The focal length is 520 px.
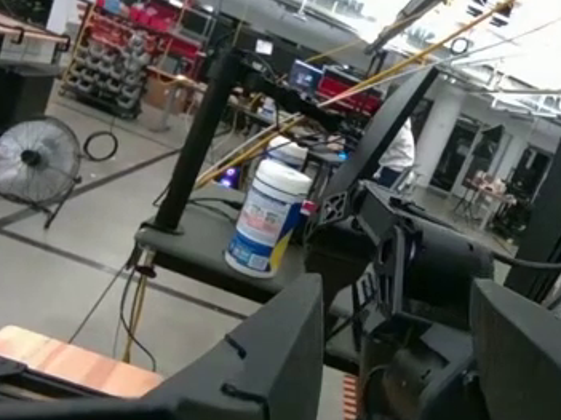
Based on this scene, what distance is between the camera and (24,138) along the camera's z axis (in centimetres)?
335.0

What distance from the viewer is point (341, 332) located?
1119 mm

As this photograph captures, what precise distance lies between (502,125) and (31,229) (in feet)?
14.13

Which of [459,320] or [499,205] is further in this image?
[499,205]

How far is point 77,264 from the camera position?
9.932 feet

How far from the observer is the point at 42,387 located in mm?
797

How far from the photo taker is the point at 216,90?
43.48 inches

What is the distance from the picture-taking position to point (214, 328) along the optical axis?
2861mm

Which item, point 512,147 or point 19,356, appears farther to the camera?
point 512,147

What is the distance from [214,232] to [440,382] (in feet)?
3.32

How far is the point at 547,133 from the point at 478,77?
0.97m

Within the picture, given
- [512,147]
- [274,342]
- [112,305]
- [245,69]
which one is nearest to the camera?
[274,342]

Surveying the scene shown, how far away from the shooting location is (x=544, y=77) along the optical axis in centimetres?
438.6

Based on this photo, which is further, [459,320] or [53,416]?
[459,320]

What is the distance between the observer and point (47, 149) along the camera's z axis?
3381 mm

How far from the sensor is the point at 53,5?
219.54 inches

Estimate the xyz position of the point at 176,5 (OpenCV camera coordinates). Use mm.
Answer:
(-1046, -2118, 5543)

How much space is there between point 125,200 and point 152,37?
2248mm

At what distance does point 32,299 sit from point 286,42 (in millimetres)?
3949

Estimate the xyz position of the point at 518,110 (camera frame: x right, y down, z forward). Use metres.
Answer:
(2.392, -1.000, 4.911)

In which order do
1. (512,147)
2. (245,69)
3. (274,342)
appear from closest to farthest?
(274,342)
(245,69)
(512,147)

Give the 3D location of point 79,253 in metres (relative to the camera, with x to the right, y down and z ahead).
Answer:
(-1.129, 0.245, 3.146)

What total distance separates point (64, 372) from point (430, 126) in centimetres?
495.6
